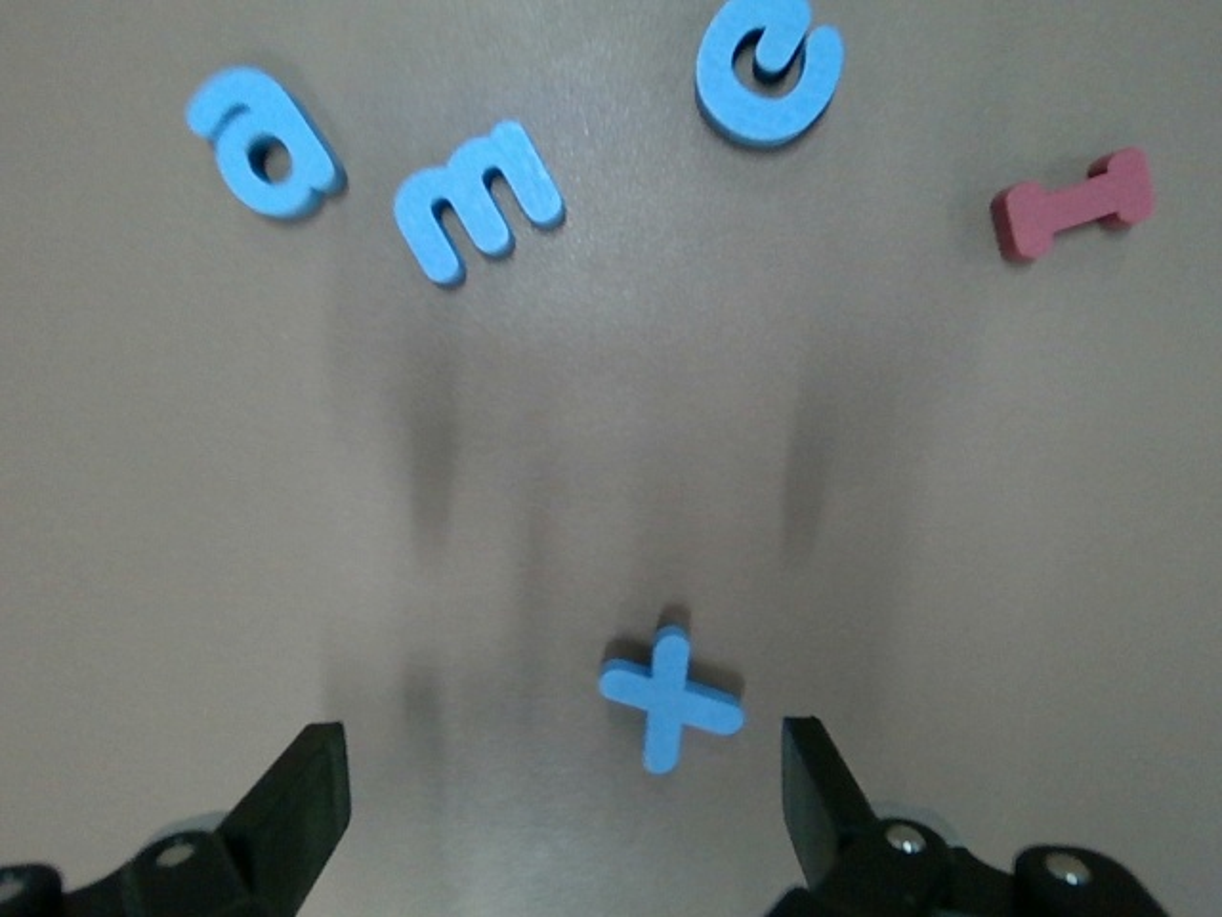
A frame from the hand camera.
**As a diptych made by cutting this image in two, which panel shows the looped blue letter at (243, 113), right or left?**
left

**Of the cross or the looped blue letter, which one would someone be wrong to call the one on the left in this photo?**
the cross

